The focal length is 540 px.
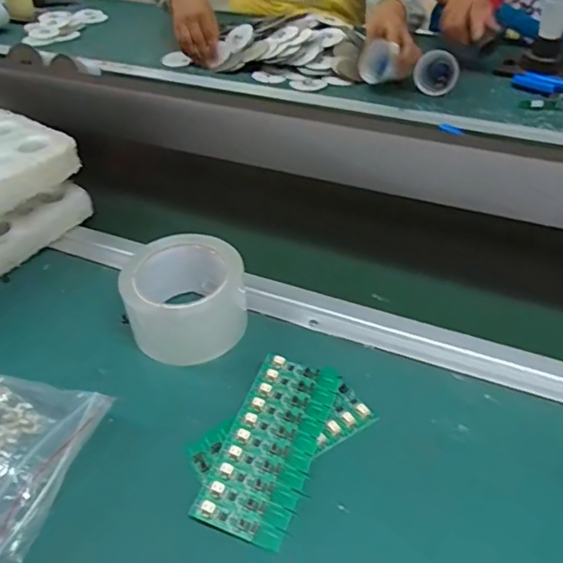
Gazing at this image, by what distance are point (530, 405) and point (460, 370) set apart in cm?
5.8

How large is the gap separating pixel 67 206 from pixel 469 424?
1.528 ft

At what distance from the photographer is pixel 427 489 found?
1.270 ft

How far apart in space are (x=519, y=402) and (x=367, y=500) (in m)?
0.15

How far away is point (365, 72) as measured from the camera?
905mm

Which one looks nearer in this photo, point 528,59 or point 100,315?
point 100,315

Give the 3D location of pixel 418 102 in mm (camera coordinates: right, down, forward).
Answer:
(222, -290, 870)

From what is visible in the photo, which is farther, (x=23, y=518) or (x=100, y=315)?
(x=100, y=315)

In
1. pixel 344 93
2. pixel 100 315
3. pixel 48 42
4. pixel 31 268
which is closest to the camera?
pixel 100 315

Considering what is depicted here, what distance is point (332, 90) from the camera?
3.035 feet

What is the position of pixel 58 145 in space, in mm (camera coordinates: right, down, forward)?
(-230, -140, 556)

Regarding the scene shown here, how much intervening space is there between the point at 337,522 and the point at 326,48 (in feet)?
2.76

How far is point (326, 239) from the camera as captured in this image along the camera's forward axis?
0.81 meters

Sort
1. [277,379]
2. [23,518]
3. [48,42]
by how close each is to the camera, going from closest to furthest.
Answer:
[23,518] < [277,379] < [48,42]

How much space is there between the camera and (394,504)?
378mm

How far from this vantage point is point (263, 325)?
0.50 m

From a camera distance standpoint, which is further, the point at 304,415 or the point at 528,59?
the point at 528,59

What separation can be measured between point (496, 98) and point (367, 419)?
67.2 centimetres

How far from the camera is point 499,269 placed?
774 mm

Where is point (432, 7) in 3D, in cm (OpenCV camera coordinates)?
(34.1, -61.9, 121.2)

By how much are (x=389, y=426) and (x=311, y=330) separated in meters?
0.12

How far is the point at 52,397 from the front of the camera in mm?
422

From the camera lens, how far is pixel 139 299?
1.459ft
